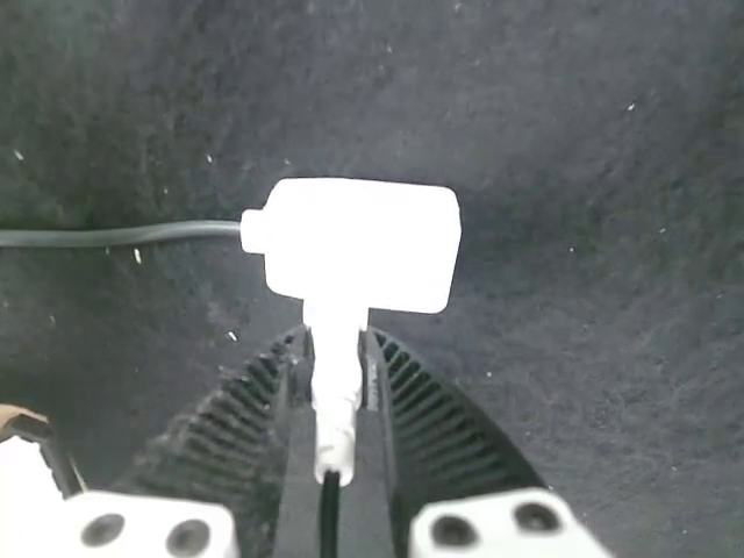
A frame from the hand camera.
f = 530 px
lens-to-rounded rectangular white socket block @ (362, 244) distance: 12.5 cm
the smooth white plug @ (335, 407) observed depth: 11.8 cm
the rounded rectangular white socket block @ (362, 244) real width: 3.0 cm
